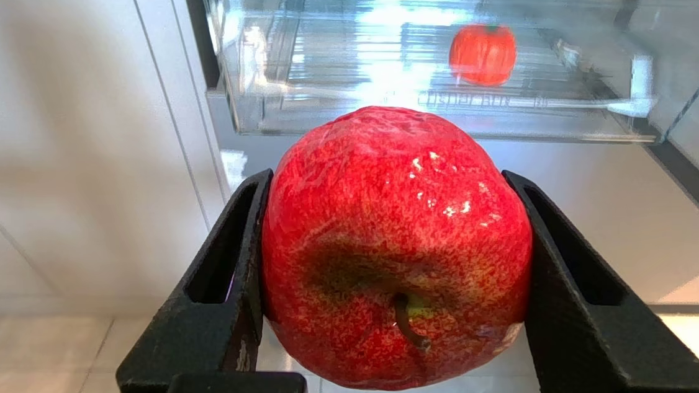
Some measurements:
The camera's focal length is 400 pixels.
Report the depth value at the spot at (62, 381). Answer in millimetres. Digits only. 1024
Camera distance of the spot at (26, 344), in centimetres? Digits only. 108.5
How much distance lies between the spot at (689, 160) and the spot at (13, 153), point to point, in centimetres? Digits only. 101.8
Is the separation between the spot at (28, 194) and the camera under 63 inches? Yes
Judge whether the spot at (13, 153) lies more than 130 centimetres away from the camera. No
